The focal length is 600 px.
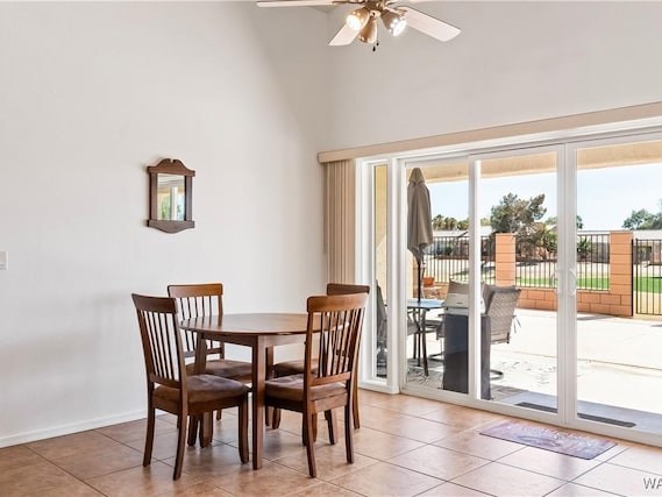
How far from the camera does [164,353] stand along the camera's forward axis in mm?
3415

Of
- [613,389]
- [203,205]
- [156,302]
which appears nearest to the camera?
[156,302]

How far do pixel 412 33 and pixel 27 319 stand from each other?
12.1ft

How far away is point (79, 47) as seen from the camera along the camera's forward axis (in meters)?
4.23

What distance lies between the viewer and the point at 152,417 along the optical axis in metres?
3.53

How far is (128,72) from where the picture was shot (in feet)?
14.7

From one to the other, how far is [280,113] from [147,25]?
1.39 metres

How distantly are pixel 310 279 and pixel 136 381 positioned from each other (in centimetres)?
187

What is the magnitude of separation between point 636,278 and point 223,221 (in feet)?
10.4

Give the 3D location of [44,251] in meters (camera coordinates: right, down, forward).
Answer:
(-1.93, 0.02, 4.08)

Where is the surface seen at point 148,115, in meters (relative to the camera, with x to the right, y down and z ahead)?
(-1.39, -1.01, 4.58)

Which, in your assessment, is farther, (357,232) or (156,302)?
(357,232)

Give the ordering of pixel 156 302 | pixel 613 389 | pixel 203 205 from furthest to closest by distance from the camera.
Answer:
pixel 203 205
pixel 613 389
pixel 156 302

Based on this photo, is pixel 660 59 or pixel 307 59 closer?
pixel 660 59

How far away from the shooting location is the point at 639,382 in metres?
4.02

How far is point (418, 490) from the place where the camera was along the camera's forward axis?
3143mm

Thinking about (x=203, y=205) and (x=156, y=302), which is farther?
(x=203, y=205)

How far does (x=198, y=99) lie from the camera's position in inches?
192

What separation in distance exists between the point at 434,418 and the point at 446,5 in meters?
3.25

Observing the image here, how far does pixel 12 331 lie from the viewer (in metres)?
3.95

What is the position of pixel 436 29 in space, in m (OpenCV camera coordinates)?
(0.58, -1.20, 3.32)

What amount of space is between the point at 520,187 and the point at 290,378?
7.51 feet

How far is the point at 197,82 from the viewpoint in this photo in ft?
16.0
